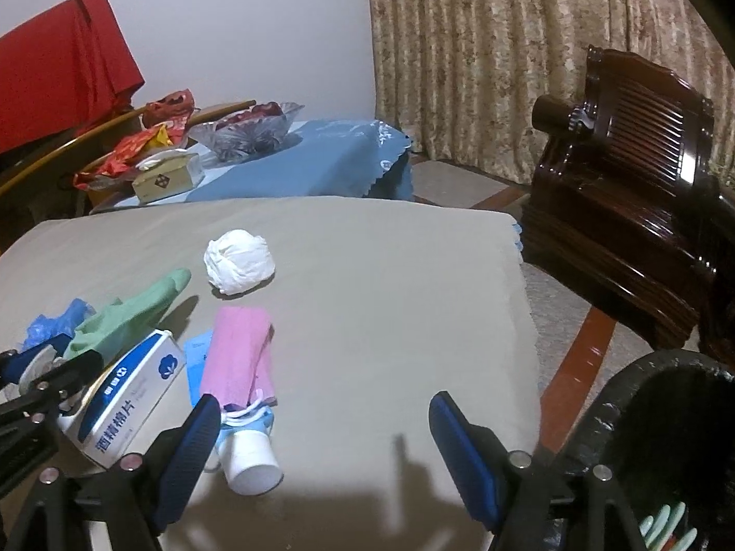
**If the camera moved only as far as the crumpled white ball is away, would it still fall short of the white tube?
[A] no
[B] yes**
A

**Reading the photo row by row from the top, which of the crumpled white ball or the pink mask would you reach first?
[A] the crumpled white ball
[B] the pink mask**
A

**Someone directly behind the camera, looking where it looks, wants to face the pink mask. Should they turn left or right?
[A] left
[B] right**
A

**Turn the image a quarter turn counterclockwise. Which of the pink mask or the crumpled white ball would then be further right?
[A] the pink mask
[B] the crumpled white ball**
A

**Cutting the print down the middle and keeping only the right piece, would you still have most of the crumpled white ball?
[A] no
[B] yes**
A

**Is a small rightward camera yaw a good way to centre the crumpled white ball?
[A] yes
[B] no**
B

